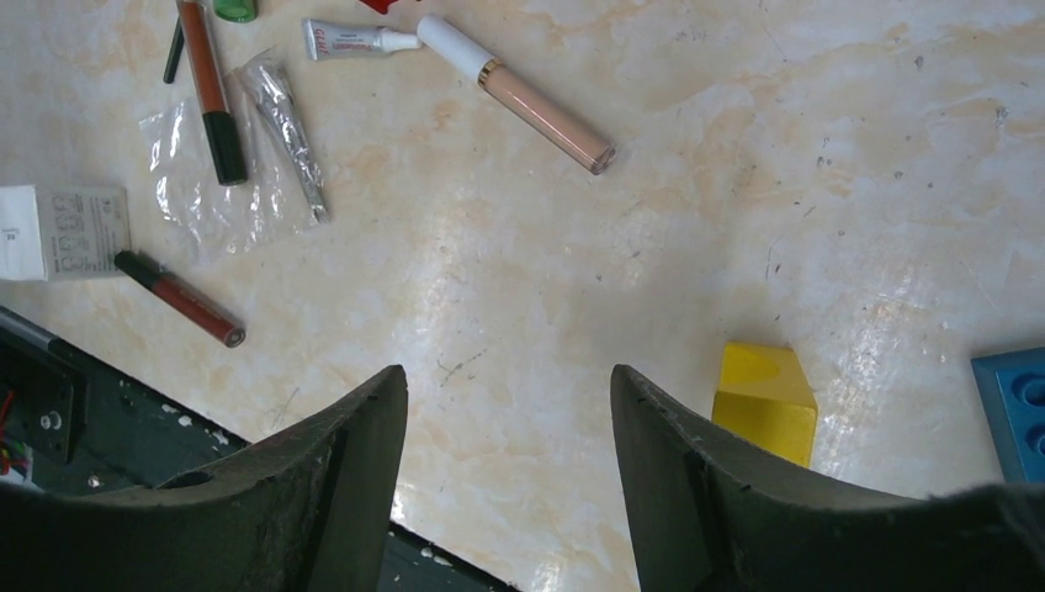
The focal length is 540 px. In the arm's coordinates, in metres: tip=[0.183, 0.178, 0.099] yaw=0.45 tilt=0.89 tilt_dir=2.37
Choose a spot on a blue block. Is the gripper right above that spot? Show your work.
Blue block: at (1011, 373)
Going straight down, the gripper lands at: (592, 337)
Offset right in the picture ~ 0.139 m
Offset up in the picture ~ -0.004 m
Picture right, in the arm's axes = (cos(yaw), sin(yaw)) = (cos(0.45), sin(0.45)) = (0.900, 0.435)
Picture up, in the arm's axes = (-sin(yaw), cos(yaw)) = (-0.435, 0.900)
Move = offset right * picture right + offset up * picture up = 0.139 * (0.900, 0.435) + (-0.004) * (-0.435, 0.900) = (0.127, 0.057) m
Goal = tip + move = (0.183, 0.178) + (0.127, 0.057) = (0.310, 0.235) m
Distance to move = sqrt(0.127**2 + 0.057**2) = 0.139 m
Lined up (within 0.02 m)? 0.139 >= 0.02, so no
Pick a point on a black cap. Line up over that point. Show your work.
Black cap: at (219, 123)
Going straight down, the gripper lands at: (592, 337)
Offset right in the picture ~ -0.206 m
Offset up in the picture ~ 0.109 m
Picture right, in the arm's axes = (cos(yaw), sin(yaw)) = (cos(0.45), sin(0.45)) = (0.900, 0.435)
Picture up, in the arm's axes = (-sin(yaw), cos(yaw)) = (-0.435, 0.900)
Move = offset right * picture right + offset up * picture up = -0.206 * (0.900, 0.435) + 0.109 * (-0.435, 0.900) = (-0.233, 0.008) m
Goal = tip + move = (0.183, 0.178) + (-0.233, 0.008) = (-0.050, 0.186) m
Distance to move = sqrt((-0.233)**2 + 0.008**2) = 0.233 m
Already lined up (within 0.02 m)? 0.233 >= 0.02, so no
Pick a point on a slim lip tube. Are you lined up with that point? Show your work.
Slim lip tube: at (593, 151)
Going straight down, the gripper lands at: (592, 337)
Offset right in the picture ~ 0.003 m
Offset up in the picture ~ 0.076 m
Picture right, in the arm's axes = (cos(yaw), sin(yaw)) = (cos(0.45), sin(0.45)) = (0.900, 0.435)
Picture up, in the arm's axes = (-sin(yaw), cos(yaw)) = (-0.435, 0.900)
Move = offset right * picture right + offset up * picture up = 0.003 * (0.900, 0.435) + 0.076 * (-0.435, 0.900) = (-0.030, 0.070) m
Goal = tip + move = (0.183, 0.178) + (-0.030, 0.070) = (0.153, 0.248) m
Distance to move = sqrt((-0.030)**2 + 0.070**2) = 0.076 m
Lined up (within 0.02 m)? 0.076 >= 0.02, so no
